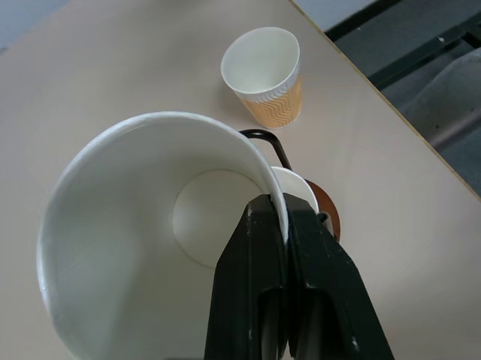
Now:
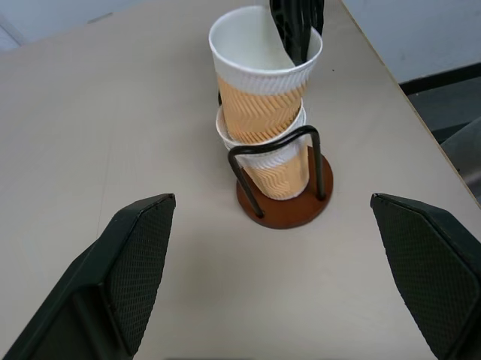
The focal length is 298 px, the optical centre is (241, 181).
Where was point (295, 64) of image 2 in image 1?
moved
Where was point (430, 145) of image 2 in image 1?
[419, 140]
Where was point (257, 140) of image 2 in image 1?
moved
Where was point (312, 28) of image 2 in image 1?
moved
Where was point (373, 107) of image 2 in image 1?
[349, 109]
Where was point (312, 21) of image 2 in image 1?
moved
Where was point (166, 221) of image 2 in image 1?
on the gripper
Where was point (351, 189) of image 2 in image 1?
[355, 211]
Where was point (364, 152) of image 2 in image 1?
[356, 165]
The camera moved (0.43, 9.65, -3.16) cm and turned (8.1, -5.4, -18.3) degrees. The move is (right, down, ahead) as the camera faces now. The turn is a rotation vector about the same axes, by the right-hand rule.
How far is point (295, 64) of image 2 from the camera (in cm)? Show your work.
Same point in image 1: it moved, so can't triangulate
Depth: about 19.1 cm
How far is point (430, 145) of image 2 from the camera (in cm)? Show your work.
Same point in image 1: (419, 140)
Lens distortion: small
Corrected for the turn = (419, 140) rotated by (-8.1, 5.4, 18.3) degrees = (457, 247)
Shift in y = 247 - 145 = 102 px
Pixels from centre = 247 - 181 = 66 px
Depth = (focal length * move down - pixels from centre * move ahead) / shift = (298 * 9.65 - 66 * (-3.16)) / 102 = (2875.7 - (-208.56)) / 102 = 3084.26 / 102 = 30.2 cm
